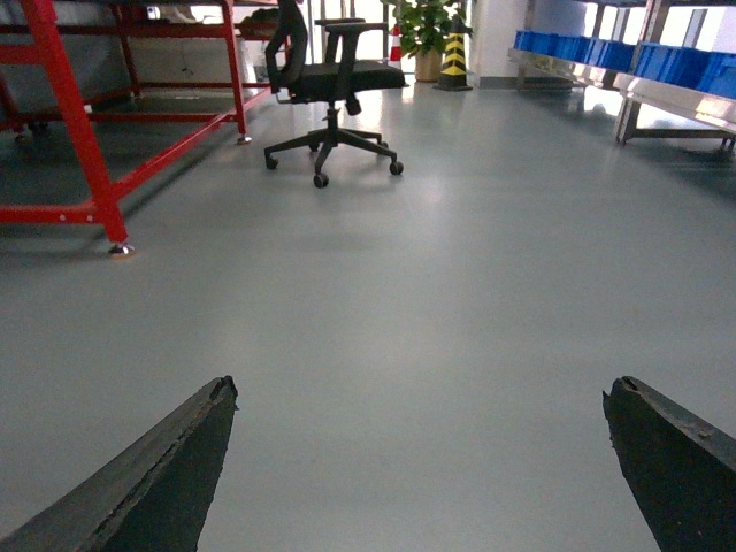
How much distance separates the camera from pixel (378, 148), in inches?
That's 83.5in.

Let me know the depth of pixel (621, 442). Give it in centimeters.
That's 9.3cm.

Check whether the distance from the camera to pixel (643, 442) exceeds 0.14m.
no

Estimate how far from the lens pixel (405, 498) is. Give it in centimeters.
72.7cm, roughly.

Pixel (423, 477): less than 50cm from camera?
no

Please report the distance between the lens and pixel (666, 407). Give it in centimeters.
It's about 8.4cm away.

